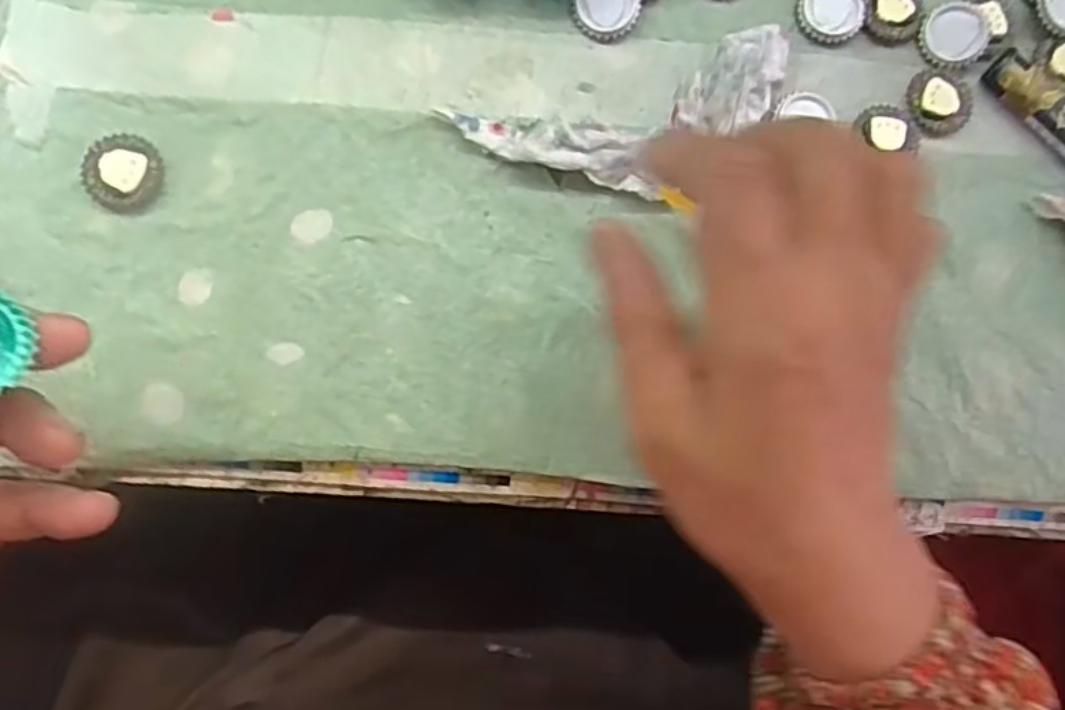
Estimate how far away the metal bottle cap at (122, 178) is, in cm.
30.4
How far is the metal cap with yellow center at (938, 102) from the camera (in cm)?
33.6
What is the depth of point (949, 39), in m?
0.335
